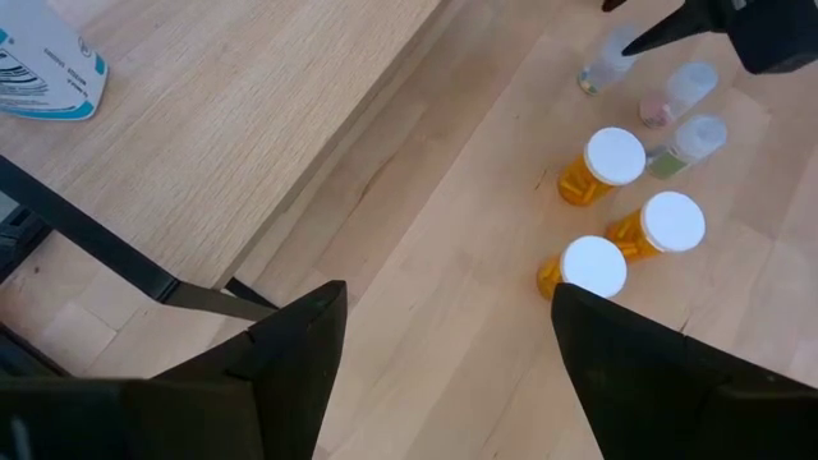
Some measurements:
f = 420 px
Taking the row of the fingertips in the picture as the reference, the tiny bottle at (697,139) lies above it.
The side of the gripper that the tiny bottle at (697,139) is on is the right.
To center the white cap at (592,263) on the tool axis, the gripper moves 0.110 metres right and 0.057 metres down.
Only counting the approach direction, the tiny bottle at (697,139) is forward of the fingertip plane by 0.232 metres.
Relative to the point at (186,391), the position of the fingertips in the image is higher.
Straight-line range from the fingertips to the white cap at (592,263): 0.201 metres.
